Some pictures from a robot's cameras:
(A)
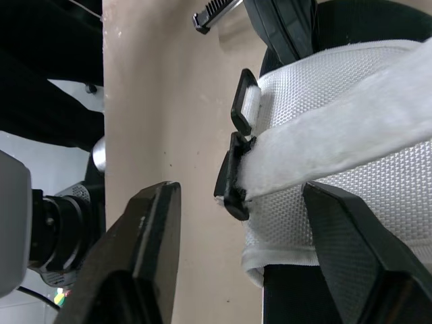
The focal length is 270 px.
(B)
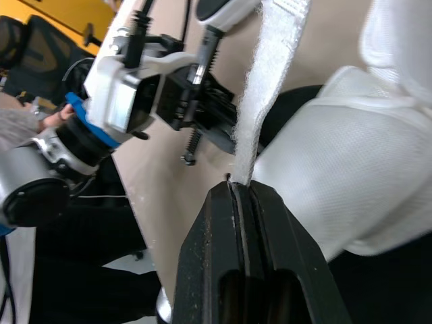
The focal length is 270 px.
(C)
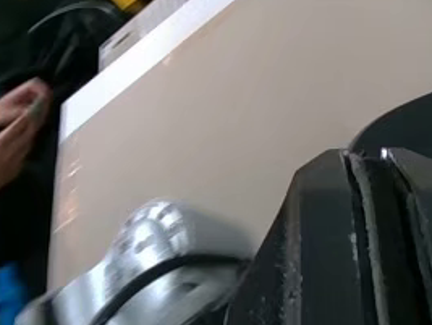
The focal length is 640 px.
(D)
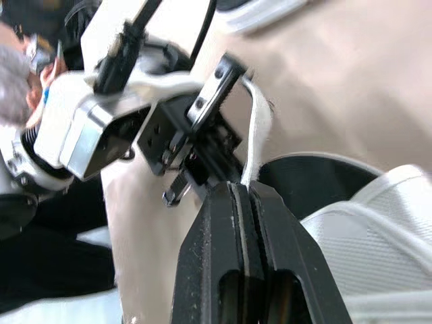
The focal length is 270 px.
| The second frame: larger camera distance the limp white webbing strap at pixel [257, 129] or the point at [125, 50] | The point at [125, 50] |
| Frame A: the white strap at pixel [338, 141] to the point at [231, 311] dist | 12.3 centimetres |
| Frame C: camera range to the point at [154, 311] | 26.3 centimetres |
